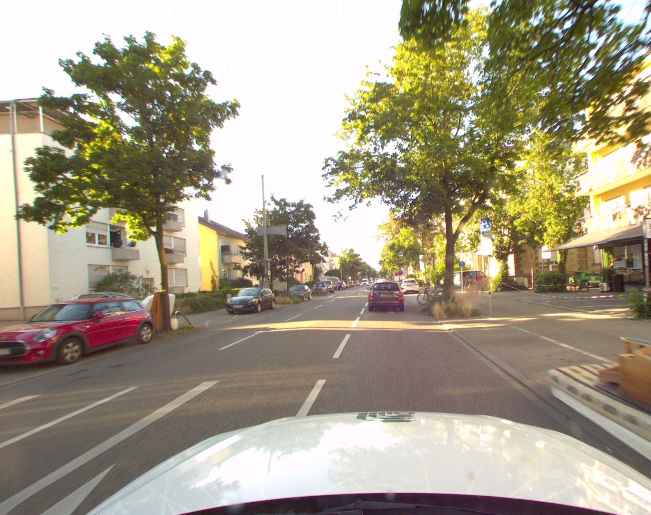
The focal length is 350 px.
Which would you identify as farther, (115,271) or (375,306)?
(115,271)

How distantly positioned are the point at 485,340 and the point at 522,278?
25588mm

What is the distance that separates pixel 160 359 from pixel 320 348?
350 cm

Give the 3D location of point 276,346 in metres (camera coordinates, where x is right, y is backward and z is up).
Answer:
(-1.06, -8.46, -2.06)

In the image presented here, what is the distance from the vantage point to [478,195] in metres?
14.5

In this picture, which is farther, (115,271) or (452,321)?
(115,271)

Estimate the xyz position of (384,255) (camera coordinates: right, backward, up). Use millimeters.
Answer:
(10535, -60449, 317)

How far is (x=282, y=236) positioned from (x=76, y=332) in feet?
63.3

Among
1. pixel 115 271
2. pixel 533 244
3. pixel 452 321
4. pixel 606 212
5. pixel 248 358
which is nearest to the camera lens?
pixel 248 358

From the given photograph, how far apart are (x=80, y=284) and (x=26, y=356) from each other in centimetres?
1818

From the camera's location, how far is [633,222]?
51.4 ft

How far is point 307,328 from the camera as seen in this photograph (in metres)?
11.3

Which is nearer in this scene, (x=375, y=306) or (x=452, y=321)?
(x=452, y=321)

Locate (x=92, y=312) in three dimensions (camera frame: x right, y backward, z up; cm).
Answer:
(-572, -990, -141)

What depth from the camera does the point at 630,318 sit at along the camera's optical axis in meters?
8.63

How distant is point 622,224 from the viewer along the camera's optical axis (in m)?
16.5

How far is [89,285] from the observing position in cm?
2524

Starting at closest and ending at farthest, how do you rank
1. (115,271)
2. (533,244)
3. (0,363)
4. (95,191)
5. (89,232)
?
1. (0,363)
2. (95,191)
3. (89,232)
4. (115,271)
5. (533,244)

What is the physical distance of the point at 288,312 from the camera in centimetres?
1958

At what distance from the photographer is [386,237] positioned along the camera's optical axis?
67.3 m

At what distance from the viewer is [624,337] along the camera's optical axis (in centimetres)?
377

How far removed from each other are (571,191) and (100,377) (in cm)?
2731

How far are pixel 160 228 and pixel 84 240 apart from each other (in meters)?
14.5
